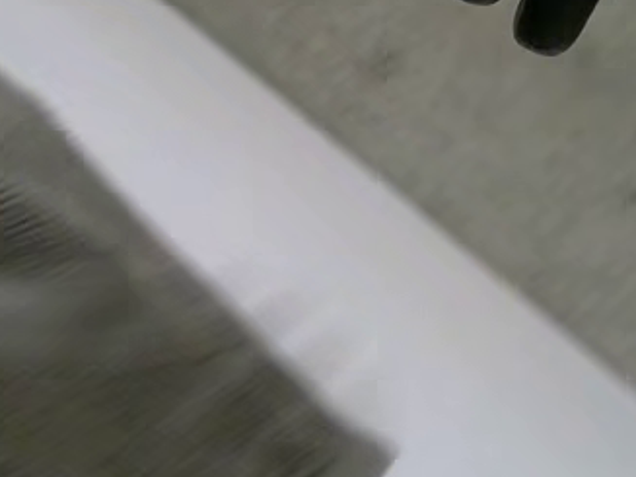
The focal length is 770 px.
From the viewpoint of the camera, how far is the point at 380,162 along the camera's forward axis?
0.547m

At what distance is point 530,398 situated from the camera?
395 millimetres

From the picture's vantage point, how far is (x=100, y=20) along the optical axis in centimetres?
43.3

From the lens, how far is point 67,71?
373mm
